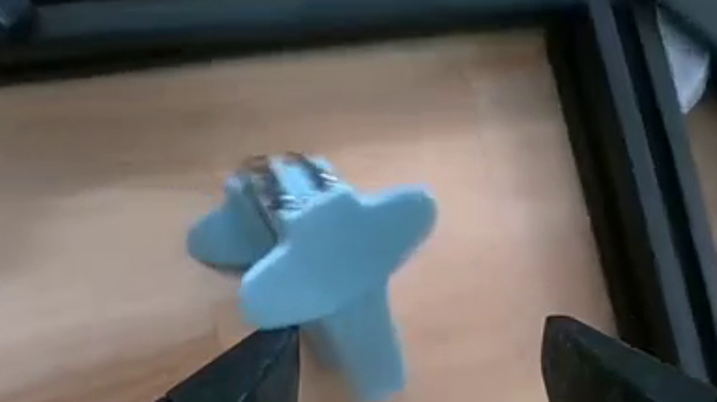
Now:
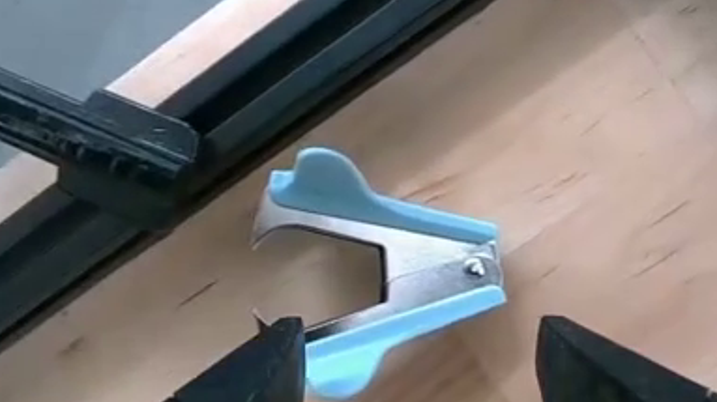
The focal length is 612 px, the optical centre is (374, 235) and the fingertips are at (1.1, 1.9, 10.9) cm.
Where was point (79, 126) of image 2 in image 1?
out of view
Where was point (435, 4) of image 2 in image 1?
[337, 17]
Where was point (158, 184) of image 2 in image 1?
out of view
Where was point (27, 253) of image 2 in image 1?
out of view
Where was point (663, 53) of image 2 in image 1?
[496, 168]
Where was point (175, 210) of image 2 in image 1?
out of view
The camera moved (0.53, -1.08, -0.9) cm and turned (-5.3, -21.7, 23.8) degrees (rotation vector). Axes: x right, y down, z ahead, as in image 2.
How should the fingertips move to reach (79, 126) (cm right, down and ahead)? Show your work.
Match in image 1: out of view, so can't triangulate
Depth by eye ≈ 12.6 cm
Right of the camera = (x − centre x) × depth / focal length = (79 − 374) × 12.6 / 612 = -6.1 cm
Down from the camera = (y − centre y) × depth / focal length = (126 − 235) × 12.6 / 612 = -2.2 cm
From the fingertips = (right, down, depth) − fingertips = (-6.1, -2.2, 12.6) − (1.1, 1.9, 10.9) = (-7.2, -4.1, 1.7) cm
Is that point where the fingertips would close? no
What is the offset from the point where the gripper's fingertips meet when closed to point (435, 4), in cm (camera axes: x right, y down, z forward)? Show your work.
Match in image 1: (337, 17)
Lens distortion: small
With the camera's turn undone = (337, 17) rotated by (5.3, 21.7, -23.8) degrees = (466, -67)
Disparity in y = -67 − 4 = -71 px
Pixels from centre = -67 − 235 = -302 px
Depth = (focal length × move down − pixels from centre × move ahead) / disparity = (612 × (-1.08) − (-302) × (-0.9)) / (-71) = (-660.96 − 271.8) / (-71) = -932.76 / (-71) = 13.1 cm
Right of the camera = (x − centre x) × depth / focal length = (435 − 374) × 13.1 / 612 = 1.3 cm
Down from the camera = (y − centre y) × depth / focal length = (4 − 235) × 13.1 / 612 = -4.9 cm
From the fingertips = (right, down, depth) − fingertips = (1.3, -4.9, 13.1) − (1.1, 1.9, 10.9) = (0.2, -6.8, 2.2) cm
Is that point where the fingertips would close? no
